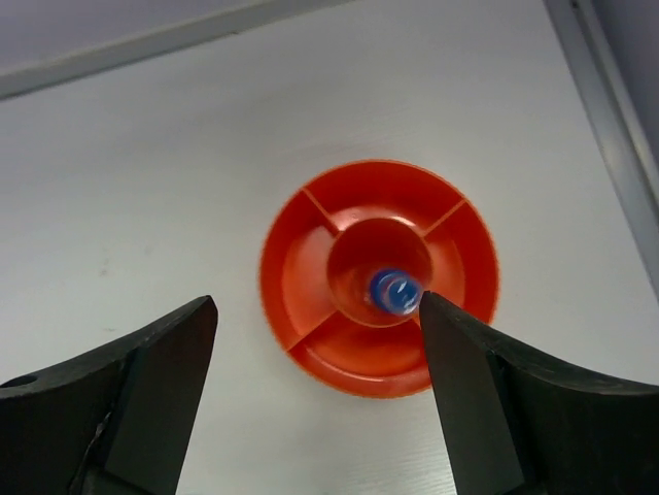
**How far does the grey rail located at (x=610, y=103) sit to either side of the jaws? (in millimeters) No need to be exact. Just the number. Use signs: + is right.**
+264

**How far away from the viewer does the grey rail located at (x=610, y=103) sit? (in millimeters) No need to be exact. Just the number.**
371

